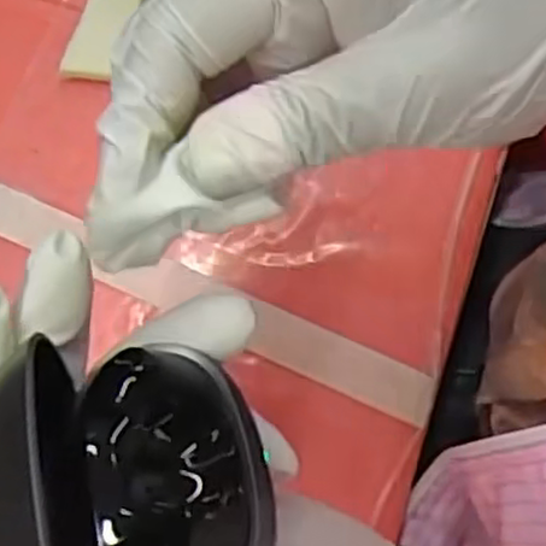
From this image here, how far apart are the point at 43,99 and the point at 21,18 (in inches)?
1.65

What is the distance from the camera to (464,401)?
1.265 feet

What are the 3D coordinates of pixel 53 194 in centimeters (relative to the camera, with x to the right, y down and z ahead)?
(-8.9, -3.2, 33.3)

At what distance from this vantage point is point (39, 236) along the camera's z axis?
0.33m

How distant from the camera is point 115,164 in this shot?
0.17 m

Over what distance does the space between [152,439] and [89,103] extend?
19.8 cm

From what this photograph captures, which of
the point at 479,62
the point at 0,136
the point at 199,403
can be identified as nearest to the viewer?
the point at 479,62

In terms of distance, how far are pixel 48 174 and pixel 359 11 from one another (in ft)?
0.65

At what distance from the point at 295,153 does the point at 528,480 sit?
0.379ft

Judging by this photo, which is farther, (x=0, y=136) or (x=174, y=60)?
(x=0, y=136)

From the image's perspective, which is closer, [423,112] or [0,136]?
[423,112]

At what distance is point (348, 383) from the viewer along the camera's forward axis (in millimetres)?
320

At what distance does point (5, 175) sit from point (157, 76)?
0.620 feet

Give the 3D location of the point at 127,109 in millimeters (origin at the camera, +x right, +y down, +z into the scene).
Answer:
(-30, -33, 166)

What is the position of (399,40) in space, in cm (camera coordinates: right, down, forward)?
(2.6, -4.8, 16.8)

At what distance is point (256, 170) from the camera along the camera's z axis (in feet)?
0.57

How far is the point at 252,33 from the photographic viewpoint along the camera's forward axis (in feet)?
0.56

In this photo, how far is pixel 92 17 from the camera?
34.5cm

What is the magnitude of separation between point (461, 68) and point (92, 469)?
4.45 inches

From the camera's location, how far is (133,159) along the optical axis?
16.7cm

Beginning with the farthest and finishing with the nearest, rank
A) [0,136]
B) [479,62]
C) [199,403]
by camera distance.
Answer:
[0,136] → [199,403] → [479,62]

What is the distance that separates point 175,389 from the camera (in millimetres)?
190

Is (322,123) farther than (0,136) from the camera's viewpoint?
No
